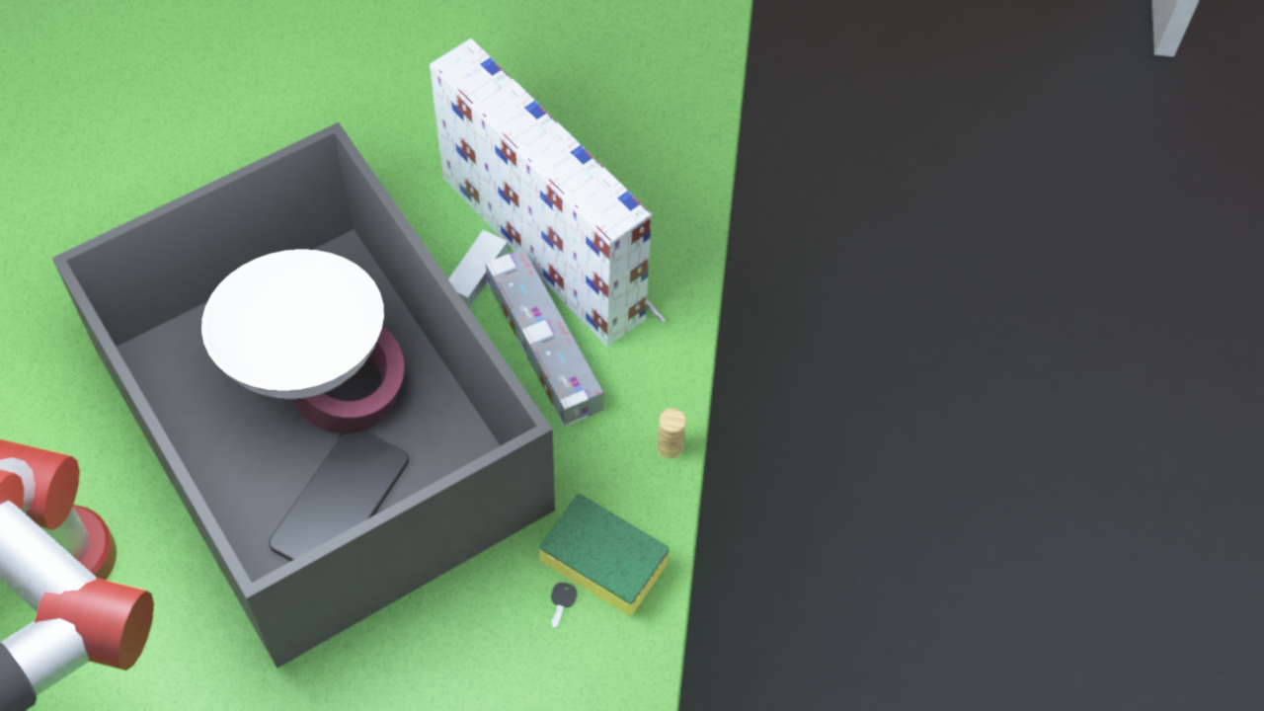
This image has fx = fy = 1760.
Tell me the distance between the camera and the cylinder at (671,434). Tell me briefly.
Roughly 1.69 m.
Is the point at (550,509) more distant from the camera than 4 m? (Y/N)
N
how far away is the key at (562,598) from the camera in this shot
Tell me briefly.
About 1.66 m.
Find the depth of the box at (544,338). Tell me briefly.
The depth is 1.76 m.
